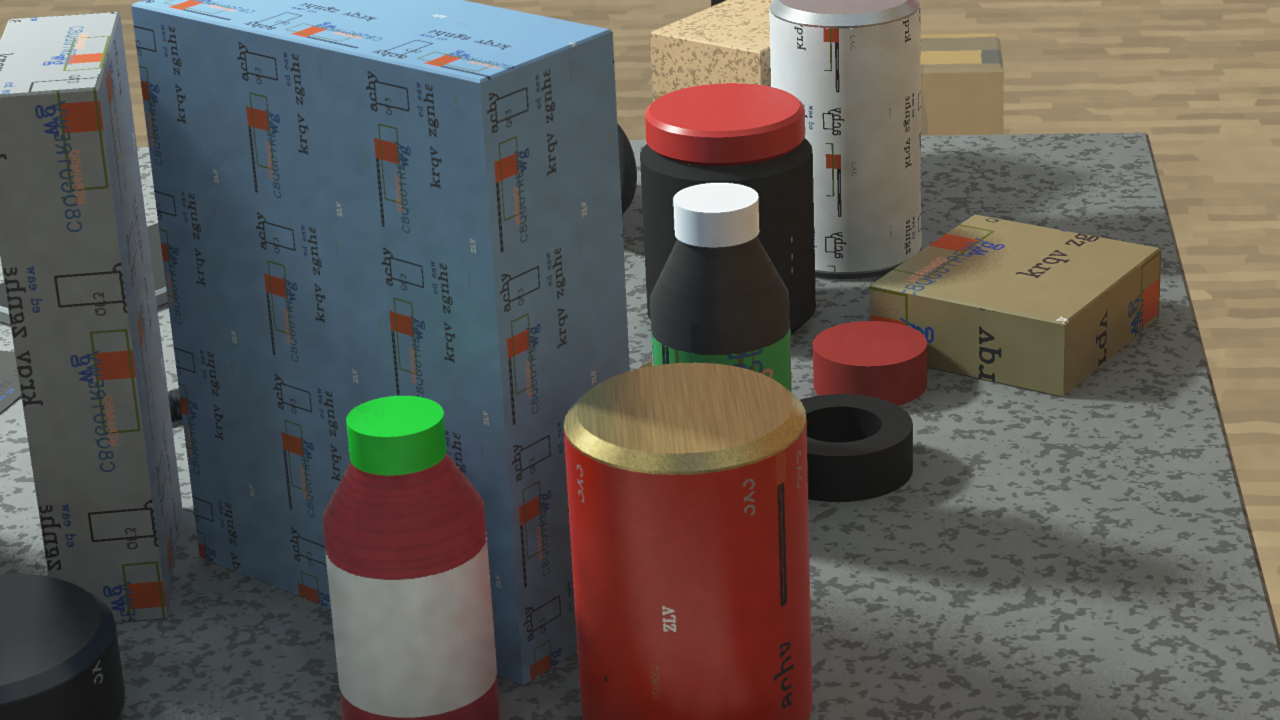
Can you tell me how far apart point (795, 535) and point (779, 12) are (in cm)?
40.6

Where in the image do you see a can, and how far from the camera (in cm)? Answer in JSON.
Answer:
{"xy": [856, 125], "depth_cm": 117.0}

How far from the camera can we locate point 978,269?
1.120 metres

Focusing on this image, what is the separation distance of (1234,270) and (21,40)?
264.5 centimetres

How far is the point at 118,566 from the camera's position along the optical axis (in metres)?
0.932

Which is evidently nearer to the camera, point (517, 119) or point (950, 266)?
point (517, 119)

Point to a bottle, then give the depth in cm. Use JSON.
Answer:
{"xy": [409, 572], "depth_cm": 82.6}

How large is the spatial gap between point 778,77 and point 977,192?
15.9 centimetres

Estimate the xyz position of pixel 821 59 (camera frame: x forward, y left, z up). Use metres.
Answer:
(1.160, -0.078, 0.129)

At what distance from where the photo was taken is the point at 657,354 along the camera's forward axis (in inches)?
38.02

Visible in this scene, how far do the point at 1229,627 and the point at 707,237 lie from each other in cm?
22.2

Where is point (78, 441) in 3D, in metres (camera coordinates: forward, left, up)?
(0.912, 0.190, -0.028)

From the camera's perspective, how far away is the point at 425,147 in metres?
0.831

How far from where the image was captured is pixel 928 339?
110.4cm

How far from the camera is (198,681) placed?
2.961 feet

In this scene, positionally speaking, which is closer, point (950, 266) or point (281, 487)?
point (281, 487)

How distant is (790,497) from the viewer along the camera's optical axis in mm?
813

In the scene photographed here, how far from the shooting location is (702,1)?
4.589m
